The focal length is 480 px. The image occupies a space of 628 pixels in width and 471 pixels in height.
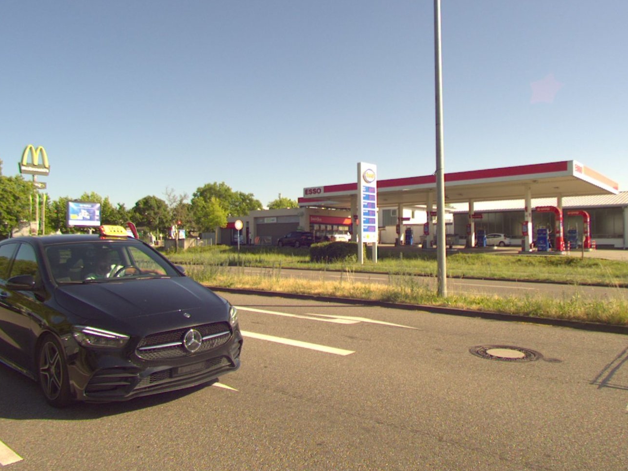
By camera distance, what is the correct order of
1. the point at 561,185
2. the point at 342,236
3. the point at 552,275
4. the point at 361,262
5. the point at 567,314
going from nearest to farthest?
the point at 567,314, the point at 552,275, the point at 361,262, the point at 561,185, the point at 342,236

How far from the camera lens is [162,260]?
18.9 feet

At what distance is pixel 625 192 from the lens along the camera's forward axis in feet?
188

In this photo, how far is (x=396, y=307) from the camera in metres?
9.70

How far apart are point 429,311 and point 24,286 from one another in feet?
22.4

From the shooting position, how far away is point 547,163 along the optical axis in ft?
104

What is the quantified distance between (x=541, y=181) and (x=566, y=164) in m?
3.41

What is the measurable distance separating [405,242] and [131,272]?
157 feet

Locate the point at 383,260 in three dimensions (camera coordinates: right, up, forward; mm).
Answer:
(5104, -1781, 35475)

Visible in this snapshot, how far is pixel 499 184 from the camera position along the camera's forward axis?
36.2m

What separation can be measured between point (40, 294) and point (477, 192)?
40658 millimetres

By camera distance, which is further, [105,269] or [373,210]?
[373,210]

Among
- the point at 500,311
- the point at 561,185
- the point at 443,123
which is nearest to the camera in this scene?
the point at 500,311

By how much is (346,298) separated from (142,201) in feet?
223

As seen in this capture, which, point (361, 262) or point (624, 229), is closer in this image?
point (361, 262)

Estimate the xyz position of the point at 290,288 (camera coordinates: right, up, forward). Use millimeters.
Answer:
(-567, -1275, 11941)

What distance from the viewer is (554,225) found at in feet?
141

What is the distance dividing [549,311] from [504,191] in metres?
35.4

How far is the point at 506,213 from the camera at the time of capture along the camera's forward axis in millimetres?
56670

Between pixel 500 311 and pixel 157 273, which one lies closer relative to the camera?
pixel 157 273

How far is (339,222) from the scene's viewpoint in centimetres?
5981

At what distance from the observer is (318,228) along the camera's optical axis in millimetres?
57142

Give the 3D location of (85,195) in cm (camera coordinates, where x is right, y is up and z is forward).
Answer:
(-3347, 565, 7041)
